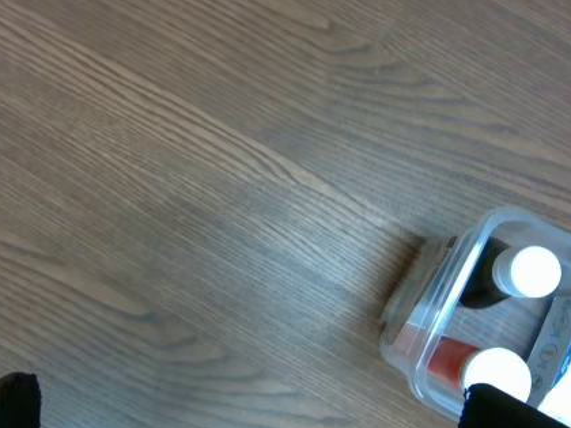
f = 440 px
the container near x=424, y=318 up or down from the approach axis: down
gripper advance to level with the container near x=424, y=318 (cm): 16.2
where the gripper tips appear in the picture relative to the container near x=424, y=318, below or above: below
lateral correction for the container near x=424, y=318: right
